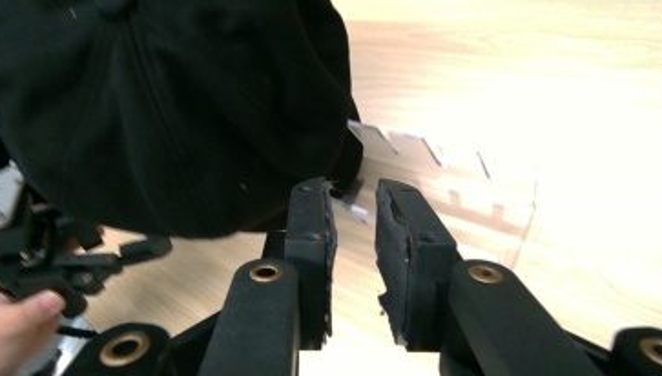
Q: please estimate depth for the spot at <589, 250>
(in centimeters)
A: 27.6 centimeters.
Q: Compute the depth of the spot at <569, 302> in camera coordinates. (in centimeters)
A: 27.0 centimeters.
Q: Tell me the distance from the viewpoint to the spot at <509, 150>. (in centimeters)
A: 32.6 centimeters.
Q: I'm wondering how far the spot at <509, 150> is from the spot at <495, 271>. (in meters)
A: 0.282 meters.
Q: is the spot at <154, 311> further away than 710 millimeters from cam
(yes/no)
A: No.
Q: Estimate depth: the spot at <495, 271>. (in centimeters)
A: 7.3 centimeters.
